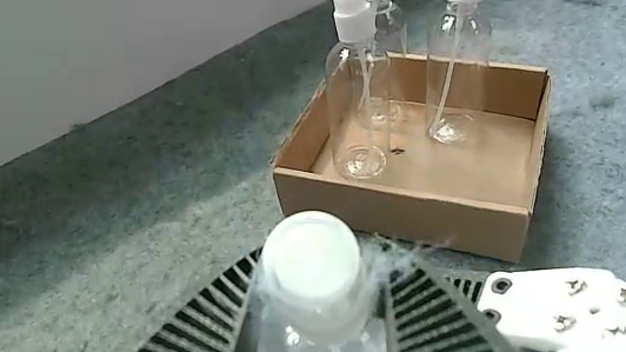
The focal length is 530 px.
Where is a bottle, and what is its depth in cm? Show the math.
Position in the image: (460, 34)
Opposite edges: (430, 33), (490, 36)
Apparent span = sqrt((490 - 430)^2 + (36 - 33)^2) = 60 px
Real span: about 3.9 cm
Depth = focal length * real span / apparent span = 530 * 3.9 / 60 = 34.5 cm
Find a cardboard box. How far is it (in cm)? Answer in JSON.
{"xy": [486, 212], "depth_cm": 29.0}
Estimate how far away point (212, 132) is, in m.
0.439
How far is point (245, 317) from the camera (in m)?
0.103
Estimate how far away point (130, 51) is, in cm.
46.9
